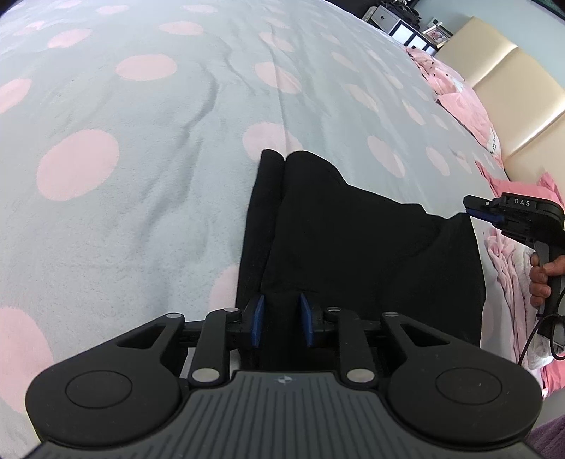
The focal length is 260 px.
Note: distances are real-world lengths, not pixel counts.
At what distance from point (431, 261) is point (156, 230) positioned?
9.46 inches

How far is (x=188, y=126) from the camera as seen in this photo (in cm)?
19.5

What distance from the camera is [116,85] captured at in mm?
177

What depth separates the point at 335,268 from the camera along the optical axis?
0.187m

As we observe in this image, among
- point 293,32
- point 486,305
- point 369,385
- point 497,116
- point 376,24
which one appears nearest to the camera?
point 369,385

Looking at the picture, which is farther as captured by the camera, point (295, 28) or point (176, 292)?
point (295, 28)

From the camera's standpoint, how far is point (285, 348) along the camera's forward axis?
0.457 feet

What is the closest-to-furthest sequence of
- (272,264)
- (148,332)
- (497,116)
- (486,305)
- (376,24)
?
(148,332) → (272,264) → (486,305) → (497,116) → (376,24)

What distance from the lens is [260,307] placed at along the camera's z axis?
0.117 meters

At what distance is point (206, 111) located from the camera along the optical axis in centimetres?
21.0

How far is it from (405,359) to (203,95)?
257 millimetres

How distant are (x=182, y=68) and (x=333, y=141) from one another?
0.620ft

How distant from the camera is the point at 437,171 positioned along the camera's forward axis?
38.5cm

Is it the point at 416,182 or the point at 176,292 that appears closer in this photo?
the point at 176,292

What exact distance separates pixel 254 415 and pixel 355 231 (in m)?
0.183

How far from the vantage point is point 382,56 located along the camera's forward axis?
2.102ft

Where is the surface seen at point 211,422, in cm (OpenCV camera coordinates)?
(-1.6, 4.0, 4.3)

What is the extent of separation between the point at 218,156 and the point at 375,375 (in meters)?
0.186

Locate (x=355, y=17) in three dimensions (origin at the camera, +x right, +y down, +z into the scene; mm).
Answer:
(323, -1043, 910)

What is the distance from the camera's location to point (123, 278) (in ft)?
0.421

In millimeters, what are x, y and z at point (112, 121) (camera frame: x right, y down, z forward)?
(-144, -91, 163)

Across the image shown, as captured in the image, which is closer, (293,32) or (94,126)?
(94,126)

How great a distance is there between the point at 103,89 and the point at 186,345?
237 mm
